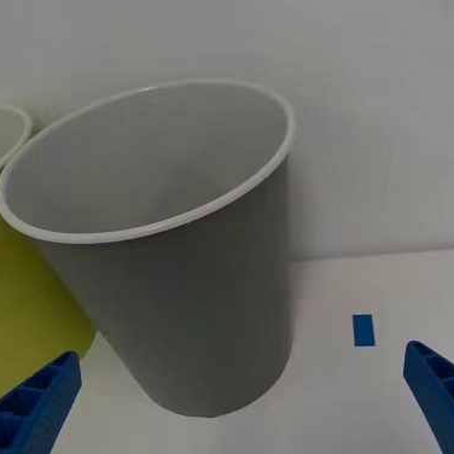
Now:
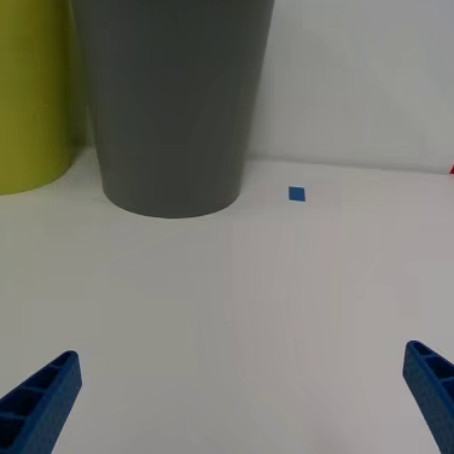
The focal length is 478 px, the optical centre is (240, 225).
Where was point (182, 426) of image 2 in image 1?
out of view
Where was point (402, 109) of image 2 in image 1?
out of view
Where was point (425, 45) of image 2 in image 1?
out of view
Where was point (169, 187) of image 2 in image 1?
[204, 392]
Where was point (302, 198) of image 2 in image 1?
[369, 340]
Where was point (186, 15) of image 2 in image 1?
[166, 265]
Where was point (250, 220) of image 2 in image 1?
[308, 401]
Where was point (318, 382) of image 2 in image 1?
out of view
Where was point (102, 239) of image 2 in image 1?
out of view
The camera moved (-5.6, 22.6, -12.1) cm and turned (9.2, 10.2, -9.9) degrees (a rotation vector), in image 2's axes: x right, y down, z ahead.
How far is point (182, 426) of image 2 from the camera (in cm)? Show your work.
In image 1: out of view, so can't triangulate
Depth by eye ≈ 27.4 cm
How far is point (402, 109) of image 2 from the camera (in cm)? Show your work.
In image 1: out of view, so can't triangulate
Depth by eye ≈ 63.1 cm
